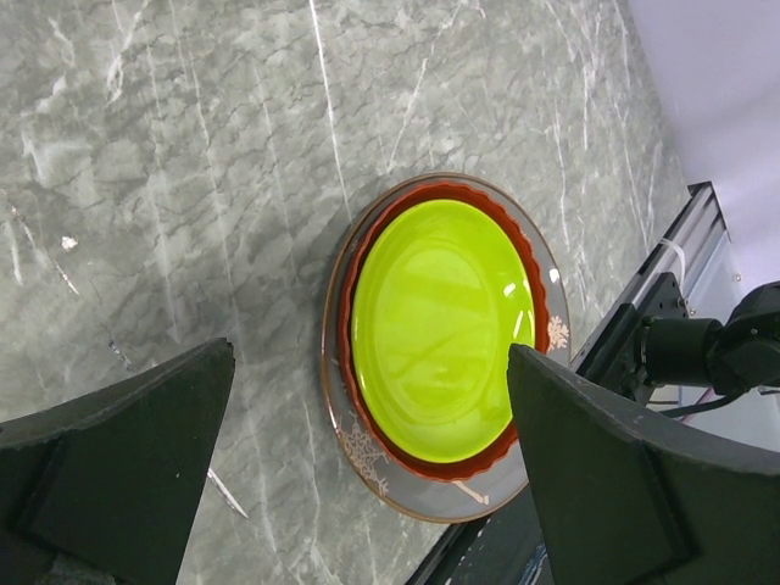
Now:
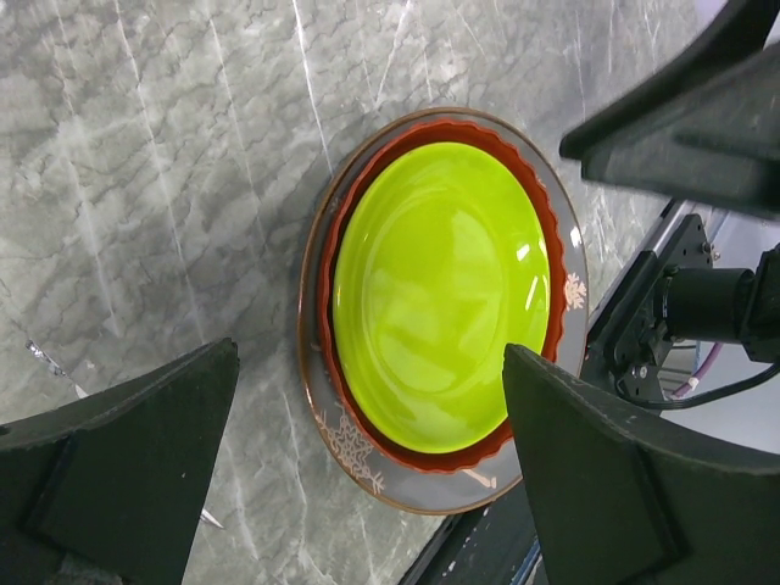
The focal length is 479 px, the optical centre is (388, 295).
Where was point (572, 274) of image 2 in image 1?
[555, 317]
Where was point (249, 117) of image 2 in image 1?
[288, 175]
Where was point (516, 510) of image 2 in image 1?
[510, 533]
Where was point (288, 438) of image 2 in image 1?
[306, 443]
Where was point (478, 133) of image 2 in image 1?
[471, 193]
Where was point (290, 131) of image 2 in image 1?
[319, 187]
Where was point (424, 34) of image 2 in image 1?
[428, 116]
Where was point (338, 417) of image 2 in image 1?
[351, 424]
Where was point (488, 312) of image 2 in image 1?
[480, 344]
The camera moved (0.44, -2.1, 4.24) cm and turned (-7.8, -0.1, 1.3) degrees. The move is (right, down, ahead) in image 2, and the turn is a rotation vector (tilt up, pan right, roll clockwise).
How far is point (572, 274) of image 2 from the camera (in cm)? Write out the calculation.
Same point in image 1: (555, 317)
Lens distortion: small
With the camera's turn undone = (555, 317) rotated by (7.8, 0.1, -1.3) degrees = (556, 248)
Shift in y = 248 - 274 = -26 px
Pixels from centre = 248 - 295 = -47 px
Depth = (focal length * move down - pixels from centre * move ahead) / shift = (479 * (-2.1) - (-47) * 4.24) / (-26) = (-1005.9 - (-199.28)) / (-26) = -806.62 / (-26) = 31.0 cm
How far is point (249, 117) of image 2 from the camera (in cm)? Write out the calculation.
Same point in image 1: (288, 175)
Lens distortion: small
With the camera's turn undone = (288, 175) rotated by (7.8, 0.1, -1.3) degrees = (281, 105)
Shift in x = 281 - 249 = 32 px
Pixels from centre = 281 - 388 = -107 px
Depth = (focal length * move right - pixels from centre * move ahead) / shift = (479 * 0.44 - (-107) * 4.24) / 32 = (210.76 - (-453.68)) / 32 = 664.44 / 32 = 20.8 cm
